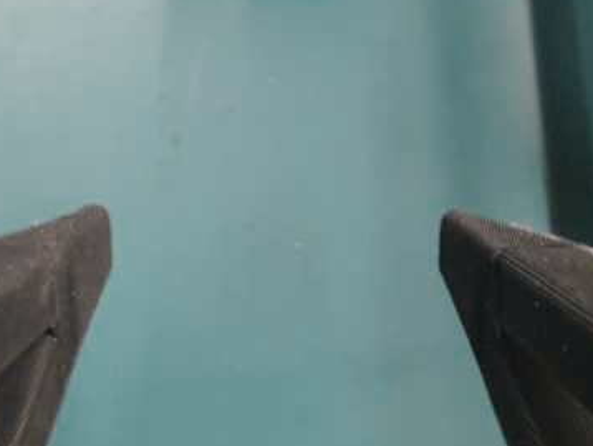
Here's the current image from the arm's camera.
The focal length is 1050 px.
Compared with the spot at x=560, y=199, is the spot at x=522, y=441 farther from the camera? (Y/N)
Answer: N
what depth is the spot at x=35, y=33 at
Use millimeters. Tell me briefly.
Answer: Depth: 295 mm.
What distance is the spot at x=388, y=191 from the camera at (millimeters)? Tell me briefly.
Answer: Maybe 280 mm.
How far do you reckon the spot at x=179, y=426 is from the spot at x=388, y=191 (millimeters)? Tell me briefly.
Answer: Just about 83 mm.
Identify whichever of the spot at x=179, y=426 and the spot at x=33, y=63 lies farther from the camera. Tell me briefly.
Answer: Farther: the spot at x=33, y=63
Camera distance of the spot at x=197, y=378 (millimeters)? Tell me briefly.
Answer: Maybe 254 mm.
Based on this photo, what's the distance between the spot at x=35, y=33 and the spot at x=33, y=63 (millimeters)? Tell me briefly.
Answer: The distance is about 10 mm.
